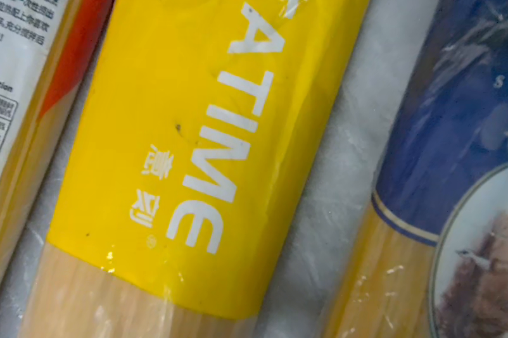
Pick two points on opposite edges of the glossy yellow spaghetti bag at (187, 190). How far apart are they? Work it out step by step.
Physical size ≈ 7.3 cm
Edge pixels: (71, 155), (289, 221)
Size in the image = √((289 − 71)² + (221 − 155)²) = 228 px
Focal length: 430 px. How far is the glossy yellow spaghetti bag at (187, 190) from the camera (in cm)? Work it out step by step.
Depth = focal length × physical size / size in the image = 430 × 7.3 / 228 = 13.8 cm
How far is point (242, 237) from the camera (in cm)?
12.7
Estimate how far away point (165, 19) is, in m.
0.13
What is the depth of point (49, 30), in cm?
14.9
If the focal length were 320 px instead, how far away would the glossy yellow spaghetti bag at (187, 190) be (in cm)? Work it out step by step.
Depth = focal length × physical size / size in the image = 320 × 7.3 / 228 = 10.2 cm
